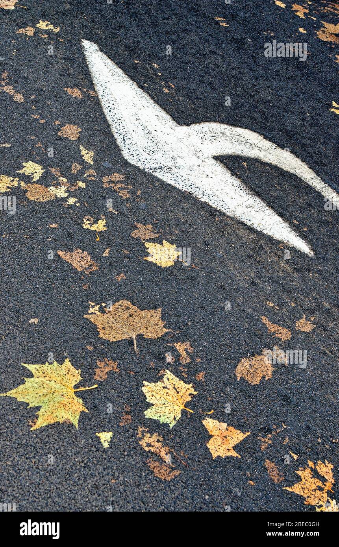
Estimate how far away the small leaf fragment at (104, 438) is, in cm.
189.1
